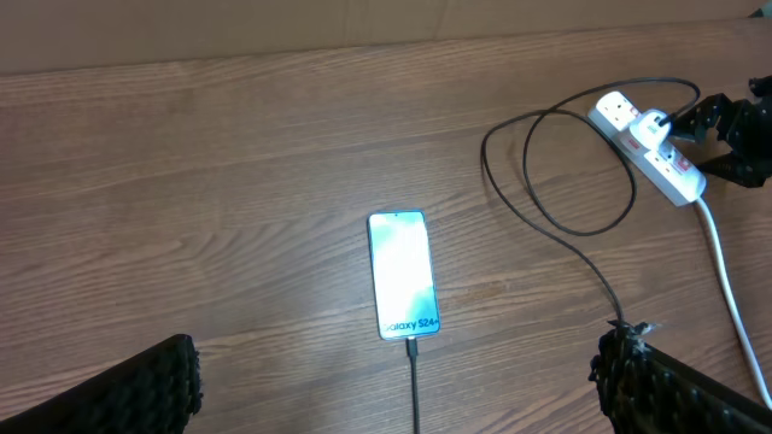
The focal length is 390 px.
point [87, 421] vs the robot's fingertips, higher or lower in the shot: Lower.
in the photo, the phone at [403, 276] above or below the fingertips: Above.
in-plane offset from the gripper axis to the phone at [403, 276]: 2.0 cm right; 21.1 cm down.
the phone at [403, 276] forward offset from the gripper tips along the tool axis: 34.0 cm.
